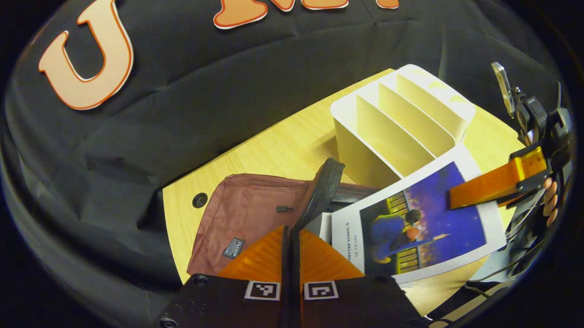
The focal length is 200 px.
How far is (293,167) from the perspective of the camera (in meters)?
0.536

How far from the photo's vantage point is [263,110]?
1.779ft

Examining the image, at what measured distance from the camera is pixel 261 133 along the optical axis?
636 millimetres

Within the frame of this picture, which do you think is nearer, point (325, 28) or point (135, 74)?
point (135, 74)

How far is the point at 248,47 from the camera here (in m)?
0.348

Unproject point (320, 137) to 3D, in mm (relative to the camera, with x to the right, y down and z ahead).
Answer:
(87, -93, 580)

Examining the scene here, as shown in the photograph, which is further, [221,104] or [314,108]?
[314,108]

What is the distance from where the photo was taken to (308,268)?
0.088 metres

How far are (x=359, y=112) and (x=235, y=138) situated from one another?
1.228ft

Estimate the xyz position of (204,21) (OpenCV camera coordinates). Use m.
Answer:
(-0.167, -0.310, 0.243)

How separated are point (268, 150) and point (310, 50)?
0.360 metres

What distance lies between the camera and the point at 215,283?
6.4cm

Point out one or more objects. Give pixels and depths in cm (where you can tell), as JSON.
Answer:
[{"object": "maroon schoolbag", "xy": [249, 215], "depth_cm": 36.8}, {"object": "white bookshelf", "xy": [399, 119]}, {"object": "blue-covered book", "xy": [423, 227]}, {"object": "wooden table", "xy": [285, 143], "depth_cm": 59.2}]

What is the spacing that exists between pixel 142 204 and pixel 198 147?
29.4 cm

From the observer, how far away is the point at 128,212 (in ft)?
1.298

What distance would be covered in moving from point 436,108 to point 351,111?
9.08 inches

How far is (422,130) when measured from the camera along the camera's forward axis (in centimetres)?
35.5
